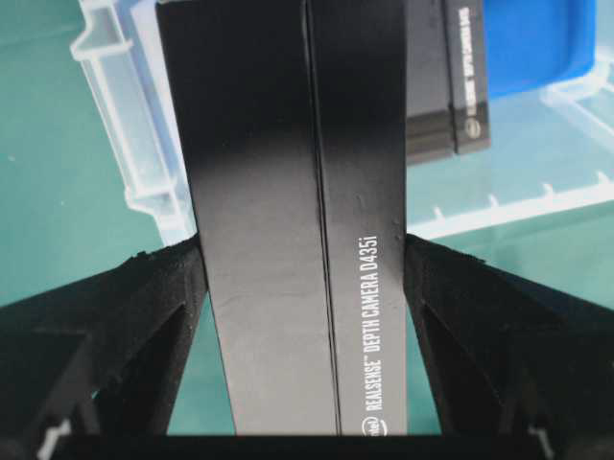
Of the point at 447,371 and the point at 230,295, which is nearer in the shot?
the point at 447,371

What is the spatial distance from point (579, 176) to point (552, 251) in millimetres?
196

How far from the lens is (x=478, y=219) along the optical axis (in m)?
0.334

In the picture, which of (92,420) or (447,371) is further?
(447,371)

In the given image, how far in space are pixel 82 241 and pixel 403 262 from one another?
376 mm

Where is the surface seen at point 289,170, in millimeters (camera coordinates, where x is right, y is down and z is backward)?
(-2, -13, -145)

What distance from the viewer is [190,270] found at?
147 mm

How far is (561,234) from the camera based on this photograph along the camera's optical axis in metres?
0.516

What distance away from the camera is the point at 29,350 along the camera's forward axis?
0.092 m

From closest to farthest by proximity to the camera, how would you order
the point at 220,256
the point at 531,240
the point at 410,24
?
the point at 220,256, the point at 410,24, the point at 531,240

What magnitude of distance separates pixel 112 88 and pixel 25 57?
0.173m

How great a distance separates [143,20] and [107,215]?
204 mm

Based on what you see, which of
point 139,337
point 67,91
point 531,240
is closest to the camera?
point 139,337

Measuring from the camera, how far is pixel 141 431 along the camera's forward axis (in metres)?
0.123

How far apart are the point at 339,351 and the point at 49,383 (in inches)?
3.59

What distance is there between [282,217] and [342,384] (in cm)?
5.4

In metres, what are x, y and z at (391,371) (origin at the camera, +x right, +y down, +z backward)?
(0.026, 0.041, -0.170)

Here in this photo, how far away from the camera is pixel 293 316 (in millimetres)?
162

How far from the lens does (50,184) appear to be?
1.484 ft

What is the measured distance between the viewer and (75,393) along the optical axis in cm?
9.4

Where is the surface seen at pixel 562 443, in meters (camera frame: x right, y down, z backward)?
(0.036, 0.029, -0.081)

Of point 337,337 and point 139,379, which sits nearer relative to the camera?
point 139,379

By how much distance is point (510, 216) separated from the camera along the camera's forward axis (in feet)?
1.095
